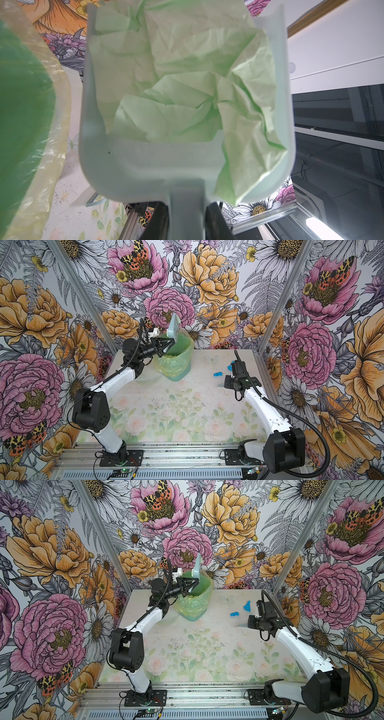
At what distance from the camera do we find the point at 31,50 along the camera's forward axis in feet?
0.475

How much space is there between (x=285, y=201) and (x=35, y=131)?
3.641ft

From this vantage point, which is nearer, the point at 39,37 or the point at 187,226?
the point at 187,226

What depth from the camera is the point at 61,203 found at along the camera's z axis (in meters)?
0.386

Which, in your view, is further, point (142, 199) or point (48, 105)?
point (48, 105)

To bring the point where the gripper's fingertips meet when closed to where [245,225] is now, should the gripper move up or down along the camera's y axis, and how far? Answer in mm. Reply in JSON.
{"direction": "down", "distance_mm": 560}

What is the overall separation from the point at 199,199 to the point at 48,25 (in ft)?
1.826

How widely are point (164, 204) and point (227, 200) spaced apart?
0.118 feet

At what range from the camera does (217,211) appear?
0.073 meters

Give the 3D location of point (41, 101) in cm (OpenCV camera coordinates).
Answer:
(-16.6, -1.5, 15.3)

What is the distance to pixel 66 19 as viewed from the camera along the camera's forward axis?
14.40 inches

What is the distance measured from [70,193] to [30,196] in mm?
422

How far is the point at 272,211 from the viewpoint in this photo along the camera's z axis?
0.813 metres

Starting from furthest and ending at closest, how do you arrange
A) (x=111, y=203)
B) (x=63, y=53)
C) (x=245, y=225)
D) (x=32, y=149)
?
(x=245, y=225)
(x=111, y=203)
(x=63, y=53)
(x=32, y=149)

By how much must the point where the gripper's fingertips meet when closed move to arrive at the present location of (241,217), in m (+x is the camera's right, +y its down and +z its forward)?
(0.329, 0.533, 0.728)

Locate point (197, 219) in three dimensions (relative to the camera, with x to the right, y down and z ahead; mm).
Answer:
(6, 52, 72)

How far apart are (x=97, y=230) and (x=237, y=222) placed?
745 millimetres

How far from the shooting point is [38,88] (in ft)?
0.512

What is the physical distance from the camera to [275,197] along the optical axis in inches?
31.98

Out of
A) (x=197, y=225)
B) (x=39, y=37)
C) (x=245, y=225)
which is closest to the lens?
(x=197, y=225)

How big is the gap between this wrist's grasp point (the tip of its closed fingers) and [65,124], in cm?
15.5

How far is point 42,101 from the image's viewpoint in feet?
0.503

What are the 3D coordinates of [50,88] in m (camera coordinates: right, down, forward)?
(-0.161, -0.029, 0.159)

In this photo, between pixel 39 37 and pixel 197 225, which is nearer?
pixel 197 225

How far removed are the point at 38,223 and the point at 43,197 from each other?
0.020 m

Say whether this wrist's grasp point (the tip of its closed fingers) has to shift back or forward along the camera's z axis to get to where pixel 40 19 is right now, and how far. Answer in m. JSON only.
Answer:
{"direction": "forward", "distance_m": 0.250}

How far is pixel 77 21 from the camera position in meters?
0.384
